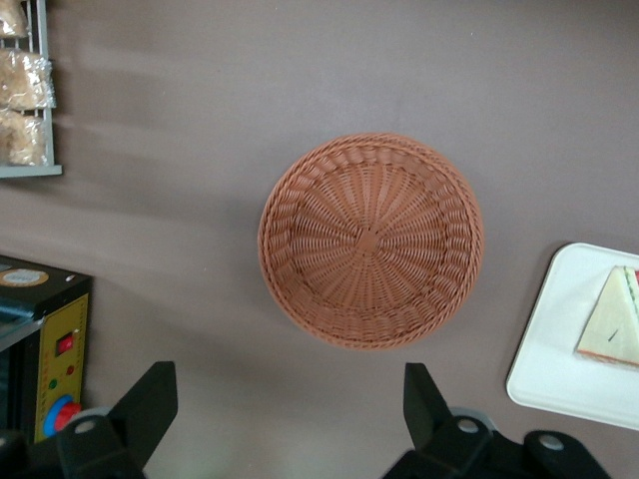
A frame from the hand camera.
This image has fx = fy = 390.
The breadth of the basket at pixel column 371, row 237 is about 28.9 cm.
